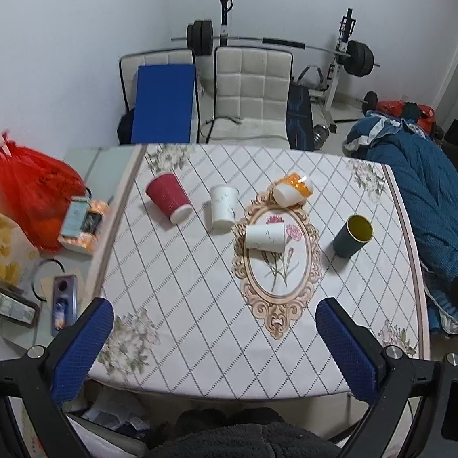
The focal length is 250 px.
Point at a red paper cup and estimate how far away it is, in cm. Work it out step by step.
Position in the image: (168, 196)
Edge pixels: (156, 177), (185, 220)
Span in pixels = sqrt((185 - 156)**2 + (220 - 177)**2) = 52 px
Real span ~ 13.1 cm
Depth = focal length * real span / span in pixels = 250 * 13.1 / 52 = 63.0 cm
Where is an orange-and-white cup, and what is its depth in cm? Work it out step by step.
Position in the image: (294, 188)
Edge pixels: (280, 178), (298, 205)
Span in pixels = sqrt((298 - 280)**2 + (205 - 178)**2) = 32 px
Real span ~ 8.3 cm
Depth = focal length * real span / span in pixels = 250 * 8.3 / 32 = 64.8 cm
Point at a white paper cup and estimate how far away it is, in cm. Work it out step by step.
Position in the image: (265, 236)
Edge pixels: (244, 238), (288, 238)
Span in pixels = 288 - 244 = 44 px
Real span ~ 9.8 cm
Depth = focal length * real span / span in pixels = 250 * 9.8 / 44 = 55.7 cm
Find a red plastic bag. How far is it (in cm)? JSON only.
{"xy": [33, 194], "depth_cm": 51.3}
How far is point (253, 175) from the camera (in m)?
0.704
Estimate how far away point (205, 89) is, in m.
2.160
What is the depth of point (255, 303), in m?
0.523
